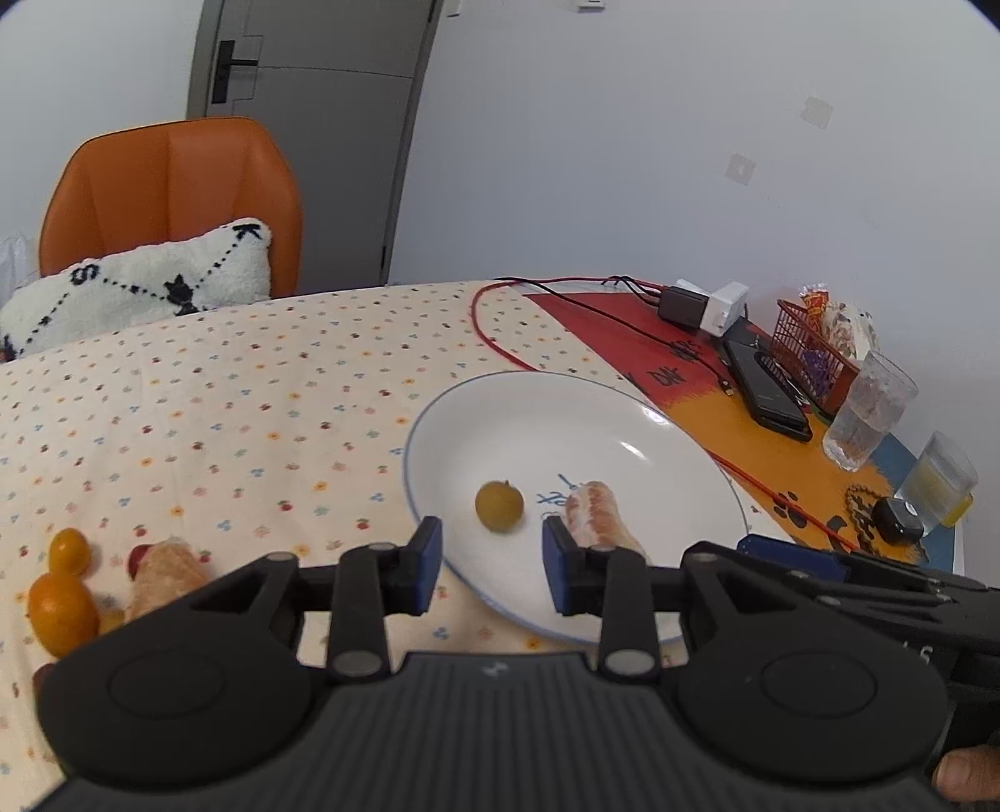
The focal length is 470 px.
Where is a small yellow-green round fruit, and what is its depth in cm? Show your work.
Location: (498, 500)
Edges: (481, 487), (516, 523)
Apparent size = sqrt((516 - 481)**2 + (523 - 487)**2) = 50 px
Real size ~ 2.7 cm
Depth = focal length * real size / apparent size = 470 * 2.7 / 50 = 25.4 cm
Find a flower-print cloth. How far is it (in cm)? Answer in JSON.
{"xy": [244, 432], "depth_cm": 26.8}
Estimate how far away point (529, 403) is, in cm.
31.5
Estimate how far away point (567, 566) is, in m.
0.107
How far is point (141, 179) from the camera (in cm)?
52.6
